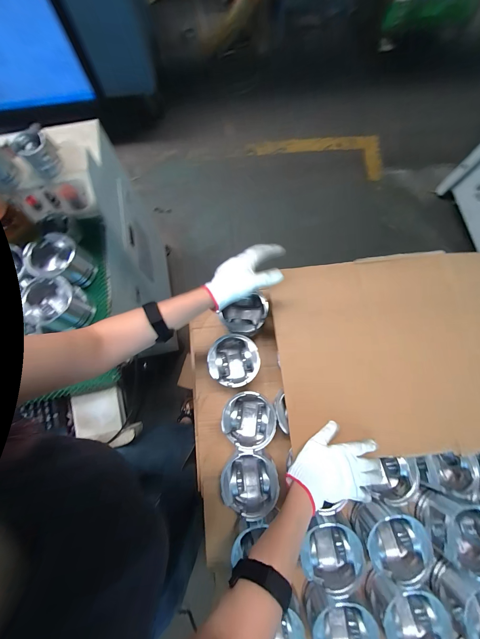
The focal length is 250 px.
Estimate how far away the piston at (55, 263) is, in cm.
61.5
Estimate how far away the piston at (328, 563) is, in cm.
46.5
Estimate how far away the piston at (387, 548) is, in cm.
47.0
